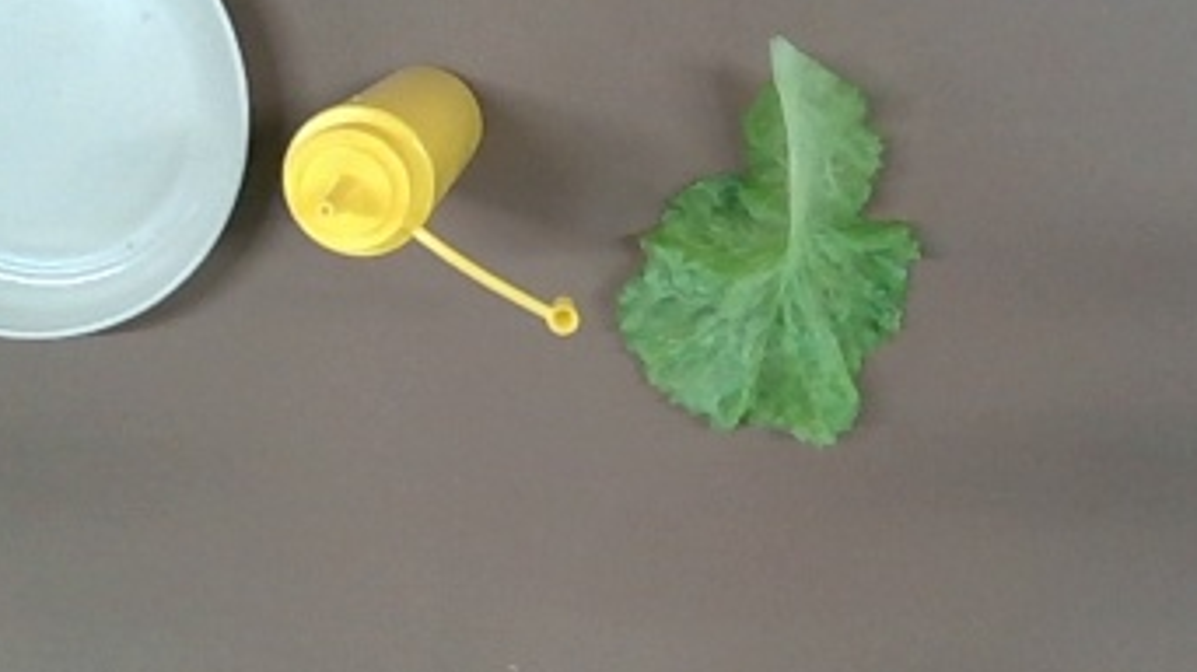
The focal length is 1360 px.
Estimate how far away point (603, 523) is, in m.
0.606
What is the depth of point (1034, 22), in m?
0.539
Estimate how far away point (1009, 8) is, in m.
0.538
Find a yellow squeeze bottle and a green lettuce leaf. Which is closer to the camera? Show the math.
Yellow squeeze bottle: at (372, 162), depth: about 40.8 cm
Green lettuce leaf: at (761, 295), depth: about 55.4 cm
Depths: 40.8 < 55.4
Closer: yellow squeeze bottle
